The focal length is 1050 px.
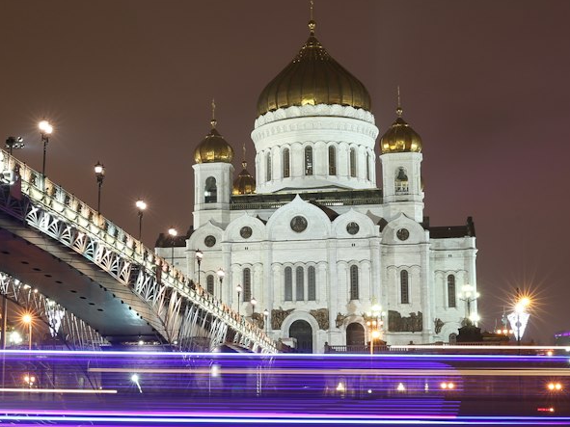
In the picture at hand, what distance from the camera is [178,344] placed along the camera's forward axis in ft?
210

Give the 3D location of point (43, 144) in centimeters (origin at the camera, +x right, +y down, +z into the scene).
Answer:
(-1175, -342, 5062)

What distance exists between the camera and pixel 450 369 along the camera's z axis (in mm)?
22523

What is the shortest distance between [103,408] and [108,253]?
29385mm

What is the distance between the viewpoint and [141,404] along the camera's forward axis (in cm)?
2097

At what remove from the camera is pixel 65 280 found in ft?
174

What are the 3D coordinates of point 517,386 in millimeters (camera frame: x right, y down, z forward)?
(4663, 3584, 22778)

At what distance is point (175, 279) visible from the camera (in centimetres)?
5819

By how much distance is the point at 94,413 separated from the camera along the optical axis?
17.3 m

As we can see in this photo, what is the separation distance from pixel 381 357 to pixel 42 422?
37.3ft

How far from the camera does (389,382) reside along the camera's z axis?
2436 centimetres

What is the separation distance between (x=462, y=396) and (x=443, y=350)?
4608 centimetres

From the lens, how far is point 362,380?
77.7ft

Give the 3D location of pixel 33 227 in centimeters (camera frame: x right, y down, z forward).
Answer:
(-1005, 57, 4136)

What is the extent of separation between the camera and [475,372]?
2258 centimetres
